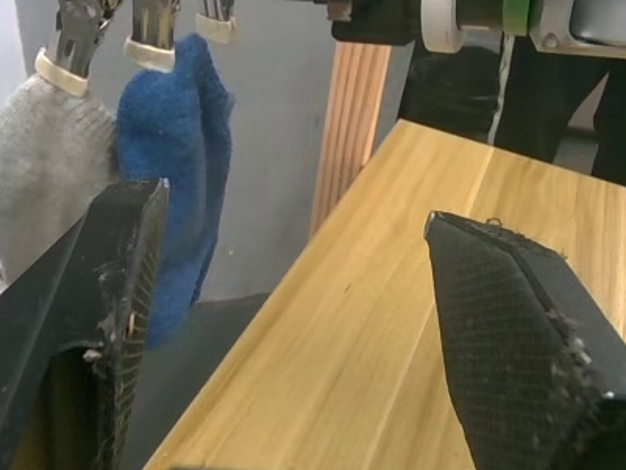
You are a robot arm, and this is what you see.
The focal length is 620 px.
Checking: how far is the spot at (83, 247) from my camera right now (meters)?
0.071
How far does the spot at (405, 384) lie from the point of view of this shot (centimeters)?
39.6
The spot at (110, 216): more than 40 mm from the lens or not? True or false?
True
